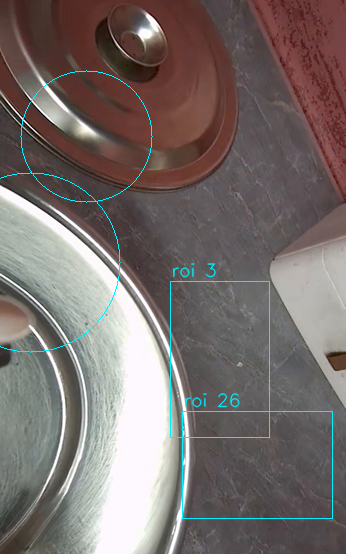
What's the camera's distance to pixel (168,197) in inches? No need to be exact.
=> Around 16 inches
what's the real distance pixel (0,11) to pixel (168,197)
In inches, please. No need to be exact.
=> Around 8 inches
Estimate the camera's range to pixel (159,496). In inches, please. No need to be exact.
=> Around 7 inches
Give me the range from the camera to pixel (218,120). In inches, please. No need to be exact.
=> Around 18 inches
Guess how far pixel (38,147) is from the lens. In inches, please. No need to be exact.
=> Around 14 inches
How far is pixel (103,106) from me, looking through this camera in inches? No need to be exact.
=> Around 15 inches
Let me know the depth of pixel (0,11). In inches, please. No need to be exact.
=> Around 14 inches
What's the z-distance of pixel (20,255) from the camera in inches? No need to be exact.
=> Around 8 inches
